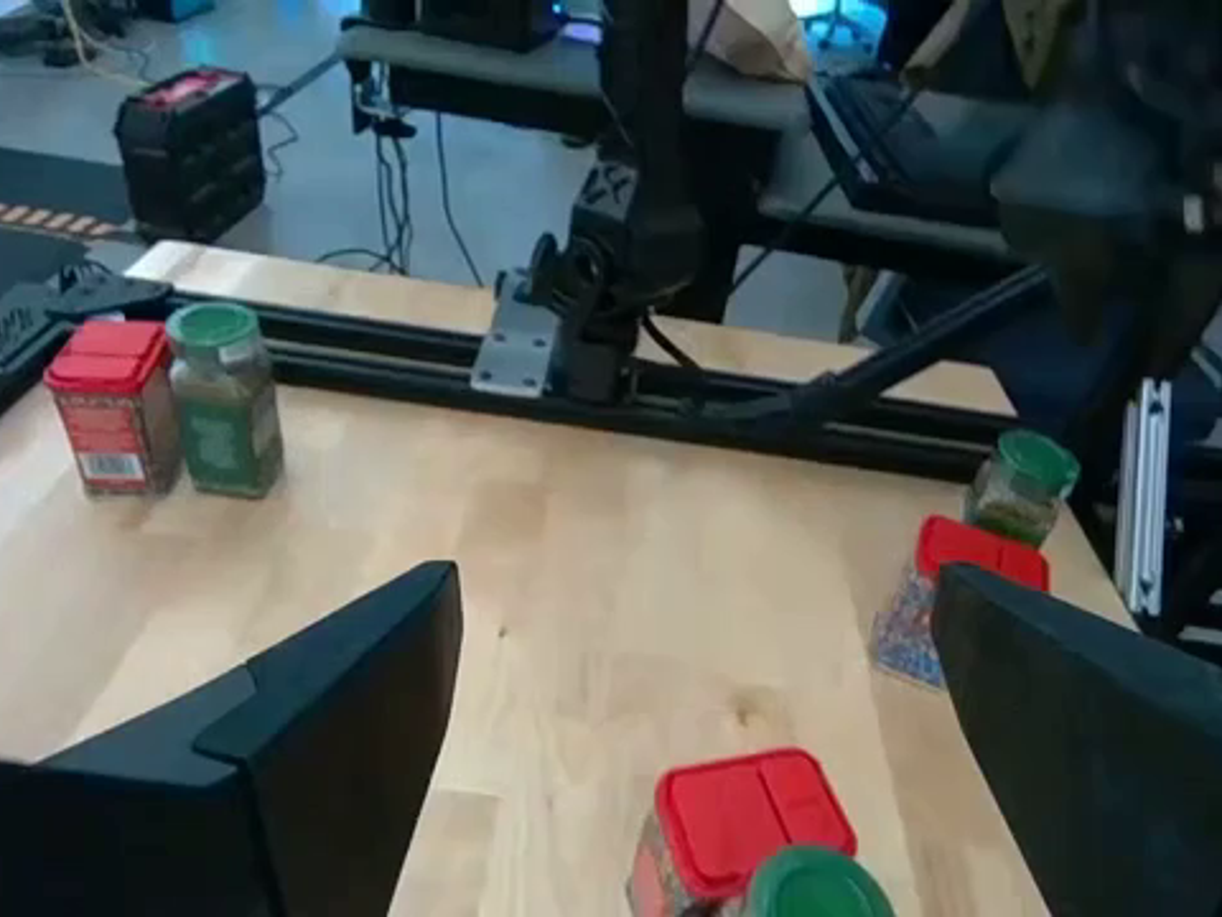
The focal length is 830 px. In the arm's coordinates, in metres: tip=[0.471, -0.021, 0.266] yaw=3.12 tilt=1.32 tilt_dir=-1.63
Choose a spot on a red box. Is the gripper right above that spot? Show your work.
Red box: at (108, 370)
Going straight down, the gripper lands: below the picture
Error right in the picture ~ -0.258 m
Error up in the picture ~ 0.303 m
Picture right, in the arm's axes = (cos(yaw), sin(yaw)) = (cos(3.12), sin(3.12)) = (-1.000, 0.022)
Picture up, in the arm's axes = (-sin(yaw), cos(yaw)) = (-0.022, -1.000)
Move = error right * picture right + error up * picture up = -0.258 * (-1.000, 0.022) + 0.303 * (-0.022, -1.000) = (0.251, -0.309) m
Target = tip + move = (0.471, -0.021) + (0.251, -0.309) = (0.722, -0.330) m
Length of the move = sqrt(0.251**2 + (-0.309)**2) = 0.398 m
Lined up (within 0.02 m)? 0.398 >= 0.02, so no
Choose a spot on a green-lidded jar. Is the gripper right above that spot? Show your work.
Green-lidded jar: at (225, 365)
Going straight down, the gripper lands: below the picture
Error right in the picture ~ -0.197 m
Error up in the picture ~ 0.302 m
Picture right, in the arm's axes = (cos(yaw), sin(yaw)) = (cos(3.12), sin(3.12)) = (-1.000, 0.022)
Picture up, in the arm's axes = (-sin(yaw), cos(yaw)) = (-0.022, -1.000)
Move = error right * picture right + error up * picture up = -0.197 * (-1.000, 0.022) + 0.302 * (-0.022, -1.000) = (0.190, -0.306) m
Target = tip + move = (0.471, -0.021) + (0.190, -0.306) = (0.661, -0.327) m
Length of the move = sqrt(0.190**2 + (-0.306)**2) = 0.360 m
Lined up (within 0.02 m)? 0.360 >= 0.02, so no
